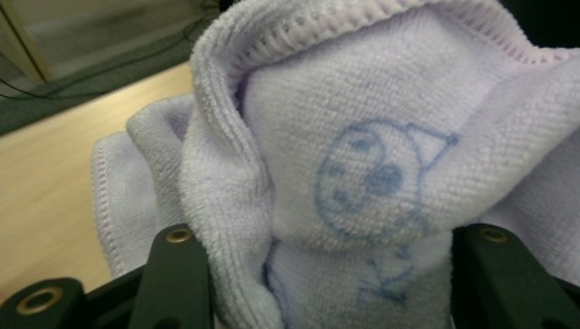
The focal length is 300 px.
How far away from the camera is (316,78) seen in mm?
63

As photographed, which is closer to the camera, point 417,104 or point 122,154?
point 417,104

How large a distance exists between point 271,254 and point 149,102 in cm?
44.3

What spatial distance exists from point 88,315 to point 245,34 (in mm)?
67

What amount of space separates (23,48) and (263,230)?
1.582 meters

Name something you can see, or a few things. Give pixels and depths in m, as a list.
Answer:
- towel (356, 170): 0.063 m

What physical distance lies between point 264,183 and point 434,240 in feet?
0.137

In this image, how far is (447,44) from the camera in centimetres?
6.6

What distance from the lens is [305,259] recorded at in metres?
0.074

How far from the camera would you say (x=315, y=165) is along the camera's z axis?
0.217ft

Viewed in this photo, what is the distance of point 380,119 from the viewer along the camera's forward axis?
63mm

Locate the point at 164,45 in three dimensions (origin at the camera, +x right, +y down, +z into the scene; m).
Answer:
(-0.687, -0.650, 1.618)

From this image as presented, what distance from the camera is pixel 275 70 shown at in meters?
0.068

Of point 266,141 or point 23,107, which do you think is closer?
point 266,141

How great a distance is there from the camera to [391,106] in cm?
6.3

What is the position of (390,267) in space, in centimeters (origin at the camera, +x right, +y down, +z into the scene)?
(2.3, 2.4, 6.8)

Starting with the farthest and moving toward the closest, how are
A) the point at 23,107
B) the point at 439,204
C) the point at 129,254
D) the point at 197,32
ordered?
the point at 197,32, the point at 23,107, the point at 129,254, the point at 439,204

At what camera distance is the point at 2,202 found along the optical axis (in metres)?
0.323
